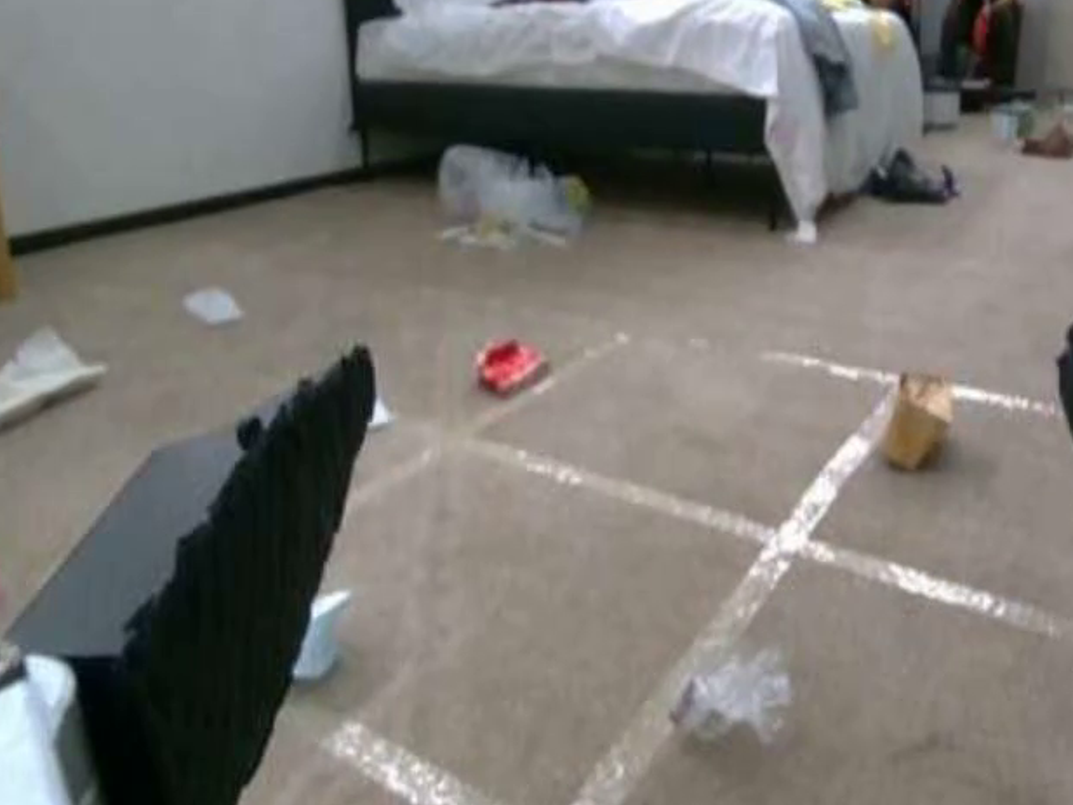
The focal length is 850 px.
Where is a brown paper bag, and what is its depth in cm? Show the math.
Pixel: (922, 421)
Opposite edges: (907, 470), (932, 376)
Span in pixels = sqrt((932 - 907)^2 + (470 - 376)^2) = 97 px
Physical span ≈ 15.2 cm
Distance from the camera = focal length * physical span / span in pixels = 850 * 15.2 / 97 = 133.2 cm
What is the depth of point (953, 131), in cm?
494.1
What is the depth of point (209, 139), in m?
3.060
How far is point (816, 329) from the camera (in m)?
1.921
